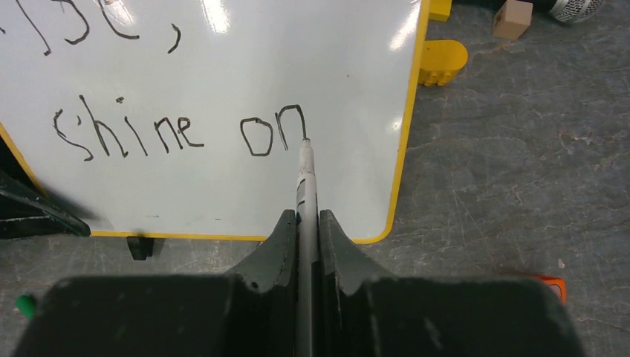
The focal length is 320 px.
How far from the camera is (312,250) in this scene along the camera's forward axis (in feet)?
0.37

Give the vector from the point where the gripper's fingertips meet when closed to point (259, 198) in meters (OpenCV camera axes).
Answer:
(-0.049, 0.001, 0.152)

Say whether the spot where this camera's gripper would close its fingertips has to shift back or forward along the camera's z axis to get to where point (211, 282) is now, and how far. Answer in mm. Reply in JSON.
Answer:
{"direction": "back", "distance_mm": 115}

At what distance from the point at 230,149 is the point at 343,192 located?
10.7 centimetres

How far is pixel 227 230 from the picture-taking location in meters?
0.33

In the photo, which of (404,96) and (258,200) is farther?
(258,200)

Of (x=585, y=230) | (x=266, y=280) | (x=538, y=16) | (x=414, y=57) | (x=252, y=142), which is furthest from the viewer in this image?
(x=538, y=16)

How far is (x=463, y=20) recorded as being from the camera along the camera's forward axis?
1.335 ft

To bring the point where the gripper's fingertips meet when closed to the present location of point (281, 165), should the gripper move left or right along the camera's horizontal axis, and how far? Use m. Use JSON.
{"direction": "left", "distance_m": 0.027}

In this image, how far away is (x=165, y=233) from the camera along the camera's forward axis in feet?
1.11

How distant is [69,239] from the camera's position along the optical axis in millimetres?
366

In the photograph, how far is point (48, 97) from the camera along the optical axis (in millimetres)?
257

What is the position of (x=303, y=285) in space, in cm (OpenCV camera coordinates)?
(-0.3, 3.4, 10.3)

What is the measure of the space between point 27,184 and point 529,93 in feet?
1.81

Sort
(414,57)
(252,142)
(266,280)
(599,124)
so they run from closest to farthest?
(266,280), (414,57), (252,142), (599,124)

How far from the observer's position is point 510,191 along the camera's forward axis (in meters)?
0.36

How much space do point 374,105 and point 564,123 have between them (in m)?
0.28

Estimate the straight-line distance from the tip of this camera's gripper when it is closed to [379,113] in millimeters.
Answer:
132

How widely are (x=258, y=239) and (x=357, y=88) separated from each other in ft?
0.60

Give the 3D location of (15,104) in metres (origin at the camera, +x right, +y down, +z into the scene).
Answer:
(-0.246, -0.062, 0.263)

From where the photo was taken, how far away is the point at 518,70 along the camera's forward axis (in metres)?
0.39

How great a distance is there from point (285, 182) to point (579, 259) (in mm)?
331

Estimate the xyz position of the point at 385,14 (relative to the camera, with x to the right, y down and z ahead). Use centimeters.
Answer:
(4.8, -11.0, 21.3)

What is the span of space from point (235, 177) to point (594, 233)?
392mm

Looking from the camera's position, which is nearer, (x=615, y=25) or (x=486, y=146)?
(x=486, y=146)

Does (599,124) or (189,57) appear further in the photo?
(599,124)

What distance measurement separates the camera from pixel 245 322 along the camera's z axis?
4.6 centimetres
